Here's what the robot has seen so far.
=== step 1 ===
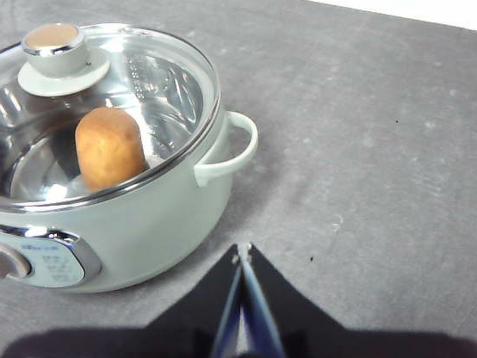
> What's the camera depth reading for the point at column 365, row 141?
18.7 inches.
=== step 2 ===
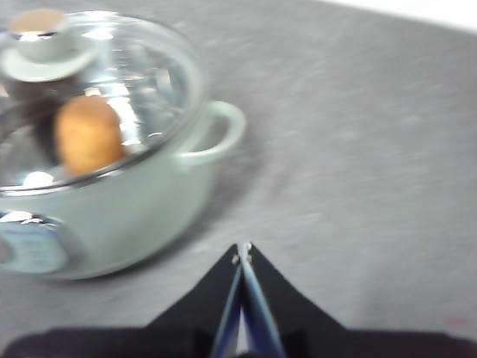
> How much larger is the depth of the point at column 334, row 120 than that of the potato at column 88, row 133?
6.6 inches.
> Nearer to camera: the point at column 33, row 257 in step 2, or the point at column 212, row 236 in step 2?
The point at column 33, row 257 in step 2.
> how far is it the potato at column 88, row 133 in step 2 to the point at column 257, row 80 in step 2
11.7 inches.
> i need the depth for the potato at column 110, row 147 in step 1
13.2 inches.
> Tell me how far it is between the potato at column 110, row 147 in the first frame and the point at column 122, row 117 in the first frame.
1.5 inches.
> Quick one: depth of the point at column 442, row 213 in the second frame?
15.8 inches.
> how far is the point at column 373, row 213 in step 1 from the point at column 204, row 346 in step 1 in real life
14.5 inches.
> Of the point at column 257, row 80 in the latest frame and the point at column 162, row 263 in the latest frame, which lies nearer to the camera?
The point at column 162, row 263 in the latest frame.
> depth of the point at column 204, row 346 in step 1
2.6 inches.
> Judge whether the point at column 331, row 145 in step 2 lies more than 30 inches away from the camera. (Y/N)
N.
